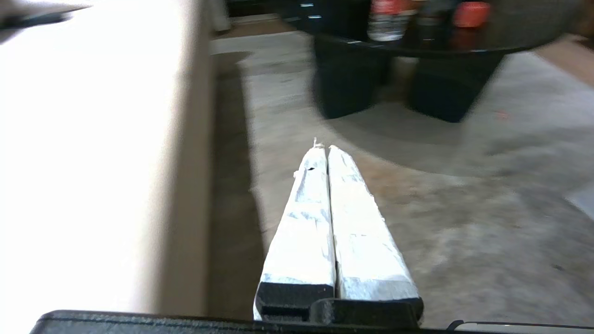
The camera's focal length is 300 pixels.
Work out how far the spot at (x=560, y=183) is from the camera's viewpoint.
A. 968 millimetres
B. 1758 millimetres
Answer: A.
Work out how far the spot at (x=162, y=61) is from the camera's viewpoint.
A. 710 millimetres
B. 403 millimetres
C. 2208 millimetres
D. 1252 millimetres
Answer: A.
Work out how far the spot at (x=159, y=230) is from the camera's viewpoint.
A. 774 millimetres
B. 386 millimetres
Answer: B.
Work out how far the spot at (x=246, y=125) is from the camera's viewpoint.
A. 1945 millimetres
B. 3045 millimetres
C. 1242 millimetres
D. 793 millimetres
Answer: C.
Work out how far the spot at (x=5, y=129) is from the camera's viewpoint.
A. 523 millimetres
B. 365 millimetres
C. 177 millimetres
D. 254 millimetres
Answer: A.
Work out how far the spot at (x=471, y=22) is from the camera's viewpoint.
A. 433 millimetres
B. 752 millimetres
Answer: B.
